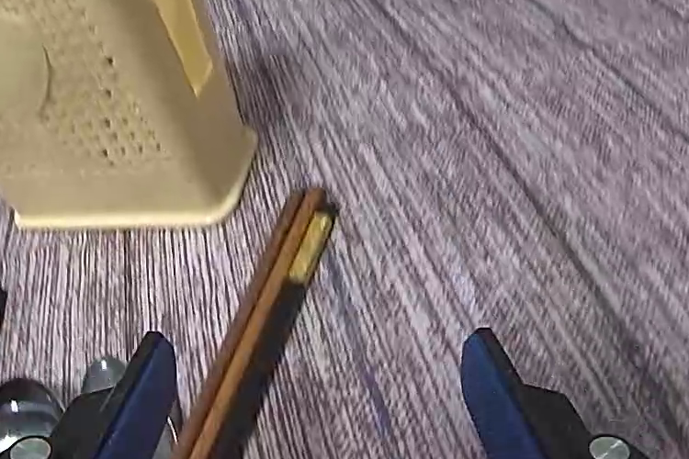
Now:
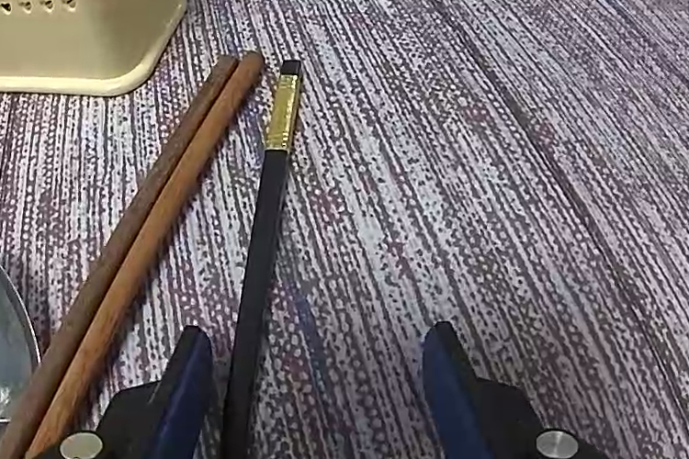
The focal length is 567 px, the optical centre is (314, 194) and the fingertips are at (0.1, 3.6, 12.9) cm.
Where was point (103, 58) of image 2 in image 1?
[196, 196]
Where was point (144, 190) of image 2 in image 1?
[243, 305]
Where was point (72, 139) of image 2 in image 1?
[180, 266]
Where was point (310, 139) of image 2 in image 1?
[369, 250]
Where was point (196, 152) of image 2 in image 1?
[279, 272]
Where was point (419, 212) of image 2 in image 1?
[457, 301]
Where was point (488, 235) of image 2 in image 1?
[512, 312]
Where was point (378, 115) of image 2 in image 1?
[422, 222]
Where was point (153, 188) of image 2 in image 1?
[249, 304]
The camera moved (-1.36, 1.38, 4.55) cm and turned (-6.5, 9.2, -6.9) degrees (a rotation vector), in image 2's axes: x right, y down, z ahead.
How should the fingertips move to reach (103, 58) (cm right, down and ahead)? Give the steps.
In image 1: (196, 196)
Lens distortion: too large to triangulate
Estimated depth: about 17.7 cm
Right of the camera: about -7.1 cm
Down from the camera: about -4.6 cm
From the fingertips = (right, down, depth) - fingertips = (-7.1, -4.6, 17.7) - (0.1, 3.6, 12.9) = (-7.2, -8.2, 4.8) cm
Would closing now pinch that exact spot? no
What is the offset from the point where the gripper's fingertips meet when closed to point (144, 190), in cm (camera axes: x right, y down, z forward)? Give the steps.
In image 1: (243, 305)
Lens distortion: too large to triangulate
Estimated depth: about 15.0 cm
Right of the camera: about -4.7 cm
Down from the camera: about -0.1 cm
From the fingertips = (right, down, depth) - fingertips = (-4.7, -0.1, 15.0) - (0.1, 3.6, 12.9) = (-4.8, -3.7, 2.1) cm
Would closing now pinch that exact spot? no
